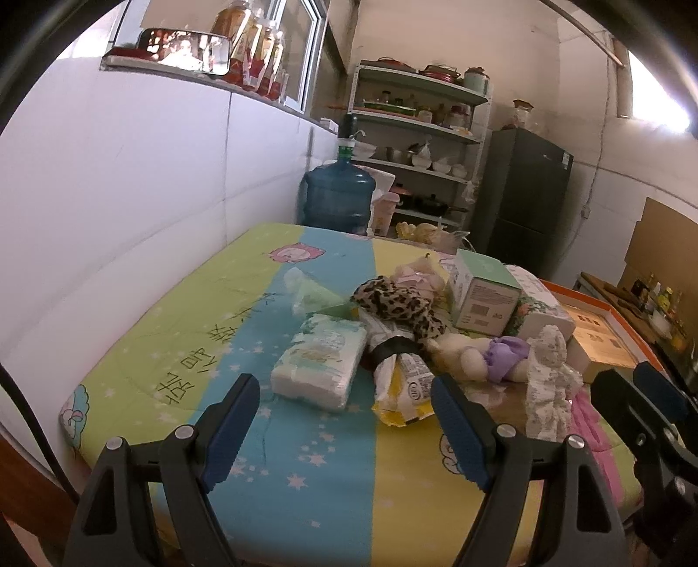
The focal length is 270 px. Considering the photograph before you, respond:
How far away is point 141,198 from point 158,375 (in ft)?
0.602

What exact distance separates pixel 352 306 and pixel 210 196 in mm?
296

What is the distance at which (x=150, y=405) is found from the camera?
15.1 centimetres

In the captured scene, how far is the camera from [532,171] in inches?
55.14

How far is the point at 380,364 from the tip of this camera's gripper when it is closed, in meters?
0.070

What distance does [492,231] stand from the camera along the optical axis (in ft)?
5.637

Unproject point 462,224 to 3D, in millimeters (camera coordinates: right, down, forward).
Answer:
(910, -626, 1895)

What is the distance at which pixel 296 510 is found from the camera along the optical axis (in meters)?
0.117

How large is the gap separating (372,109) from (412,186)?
2.369 feet

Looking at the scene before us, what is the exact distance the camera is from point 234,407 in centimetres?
8.6

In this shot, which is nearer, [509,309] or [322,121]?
[509,309]

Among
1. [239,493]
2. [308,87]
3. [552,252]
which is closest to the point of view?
[239,493]

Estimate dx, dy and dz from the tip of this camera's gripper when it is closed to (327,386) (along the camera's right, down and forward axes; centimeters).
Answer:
(-1.2, 1.9, 4.1)

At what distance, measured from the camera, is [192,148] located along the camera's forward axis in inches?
10.43

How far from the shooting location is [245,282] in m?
0.314

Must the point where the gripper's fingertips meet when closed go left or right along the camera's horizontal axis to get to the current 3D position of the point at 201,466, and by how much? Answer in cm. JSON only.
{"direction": "left", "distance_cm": 4.1}

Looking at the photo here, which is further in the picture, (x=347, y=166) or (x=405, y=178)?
(x=405, y=178)

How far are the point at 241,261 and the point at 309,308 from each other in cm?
18.9

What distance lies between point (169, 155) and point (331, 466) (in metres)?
0.348

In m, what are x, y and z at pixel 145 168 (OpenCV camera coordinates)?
(-0.212, -0.144, 0.195)

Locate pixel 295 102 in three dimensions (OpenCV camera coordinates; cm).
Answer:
(-21.1, -83.3, 85.7)

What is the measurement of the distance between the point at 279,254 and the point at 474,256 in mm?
279

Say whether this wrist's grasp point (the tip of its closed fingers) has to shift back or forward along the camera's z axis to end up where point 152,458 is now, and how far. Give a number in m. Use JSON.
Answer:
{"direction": "back", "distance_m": 0.075}

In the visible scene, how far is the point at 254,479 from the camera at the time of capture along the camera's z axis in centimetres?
12.8

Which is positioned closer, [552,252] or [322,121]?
[322,121]

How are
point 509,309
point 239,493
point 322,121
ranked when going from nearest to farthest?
1. point 239,493
2. point 509,309
3. point 322,121

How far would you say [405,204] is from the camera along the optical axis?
1.935 m
